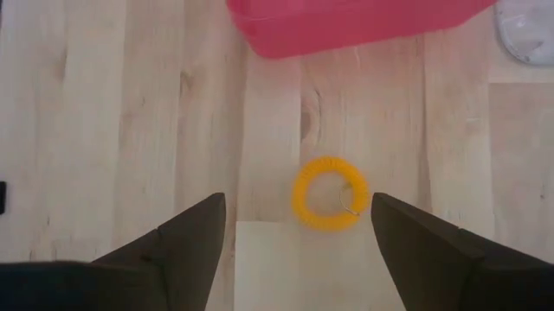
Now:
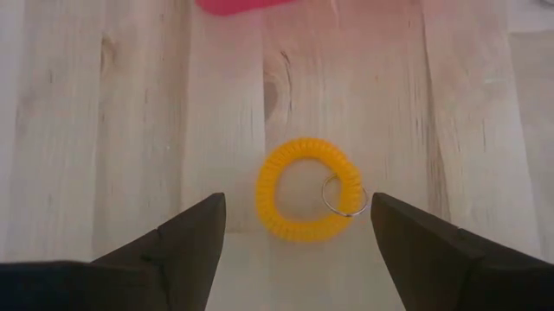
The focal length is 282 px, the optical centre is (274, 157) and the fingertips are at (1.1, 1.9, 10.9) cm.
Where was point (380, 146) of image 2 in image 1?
[385, 165]
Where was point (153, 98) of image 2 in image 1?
[217, 120]
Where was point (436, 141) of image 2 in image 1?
[426, 163]
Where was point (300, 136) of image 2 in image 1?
[326, 154]
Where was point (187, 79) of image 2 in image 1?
[243, 106]
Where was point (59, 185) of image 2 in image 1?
[150, 181]
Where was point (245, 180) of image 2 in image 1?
[284, 184]
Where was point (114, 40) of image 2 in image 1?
[190, 74]
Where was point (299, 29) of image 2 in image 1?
[329, 73]
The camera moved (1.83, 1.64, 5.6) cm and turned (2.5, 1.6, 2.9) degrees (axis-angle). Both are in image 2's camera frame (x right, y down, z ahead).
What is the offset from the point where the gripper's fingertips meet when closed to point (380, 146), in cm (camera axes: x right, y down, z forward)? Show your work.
Same point in image 1: (385, 165)
Lens distortion: small
Without the rotation = (385, 165) rotated by (-2.5, -1.6, -2.9) degrees = (377, 172)
Disparity in y = 172 - 146 = 26 px
Pixels from centre = 172 - 157 = 15 px
Depth = (focal length * move down - pixels from centre * move ahead) / disparity = (282 * 1.64 - 15 * 5.6) / 26 = (462.48 - 84) / 26 = 378.48 / 26 = 14.6 cm
Right of the camera = (x - centre x) * depth / focal length = (380 - 274) * 14.6 / 282 = 5.5 cm
Down from the camera = (y - centre y) * depth / focal length = (146 - 157) * 14.6 / 282 = -0.6 cm
Offset = (right, down, depth) - fingertips = (5.5, -0.6, 14.6) - (1.1, 1.9, 10.9) = (4.4, -2.5, 3.7) cm
Would the fingertips close on that exact spot? no
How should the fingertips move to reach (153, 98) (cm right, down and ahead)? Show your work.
Same point in image 1: (217, 120)
Lens distortion: small
Without the rotation = (217, 120) rotated by (-2.5, -1.6, -2.9) degrees = (208, 135)
Disparity in x = 208 - 153 = 55 px
Pixels from centre = 208 - 274 = -66 px
Depth = (focal length * move right - pixels from centre * move ahead) / disparity = (282 * 1.83 - (-66) * 5.6) / 55 = (516.06 - (-369.6)) / 55 = 885.66 / 55 = 16.1 cm
Right of the camera = (x - centre x) * depth / focal length = (153 - 274) * 16.1 / 282 = -6.9 cm
Down from the camera = (y - centre y) * depth / focal length = (98 - 157) * 16.1 / 282 = -3.4 cm
Offset = (right, down, depth) - fingertips = (-6.9, -3.4, 16.1) - (1.1, 1.9, 10.9) = (-8.0, -5.3, 5.2) cm
Would the fingertips close on that exact spot? no
